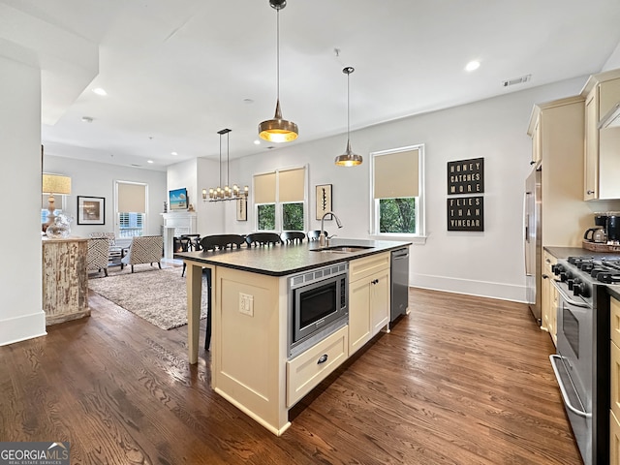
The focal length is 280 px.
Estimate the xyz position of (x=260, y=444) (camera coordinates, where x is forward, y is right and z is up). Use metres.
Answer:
(1.51, -0.27, -1.13)

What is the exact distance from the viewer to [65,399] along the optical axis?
6.10 ft

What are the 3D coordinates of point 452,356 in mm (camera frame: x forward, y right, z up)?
(2482, 1253, -1091)

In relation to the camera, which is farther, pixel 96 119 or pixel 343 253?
pixel 96 119

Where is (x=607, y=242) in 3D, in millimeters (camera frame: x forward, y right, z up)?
(2537, 2669, -91)

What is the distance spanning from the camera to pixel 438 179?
478 centimetres

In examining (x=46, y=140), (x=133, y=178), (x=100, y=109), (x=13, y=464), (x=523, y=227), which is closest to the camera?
(x=13, y=464)

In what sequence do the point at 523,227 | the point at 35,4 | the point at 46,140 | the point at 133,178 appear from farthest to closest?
the point at 133,178 → the point at 46,140 → the point at 523,227 → the point at 35,4

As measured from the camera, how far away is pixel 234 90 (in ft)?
13.3

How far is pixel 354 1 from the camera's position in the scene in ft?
7.78

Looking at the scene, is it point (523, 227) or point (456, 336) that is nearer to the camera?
point (456, 336)

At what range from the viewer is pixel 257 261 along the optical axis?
1.94m

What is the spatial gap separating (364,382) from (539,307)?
236 centimetres

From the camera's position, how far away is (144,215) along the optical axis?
9.43m

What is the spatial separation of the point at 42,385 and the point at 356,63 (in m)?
4.16

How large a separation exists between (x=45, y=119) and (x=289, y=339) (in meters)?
5.31

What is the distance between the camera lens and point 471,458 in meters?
1.42

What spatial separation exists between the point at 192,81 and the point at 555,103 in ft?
13.8

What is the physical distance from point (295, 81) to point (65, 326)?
4.04 metres

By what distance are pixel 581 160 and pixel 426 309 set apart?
231 cm

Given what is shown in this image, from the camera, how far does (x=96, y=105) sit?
4547 mm

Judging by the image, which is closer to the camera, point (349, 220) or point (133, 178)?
point (349, 220)

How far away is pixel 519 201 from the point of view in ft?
13.5
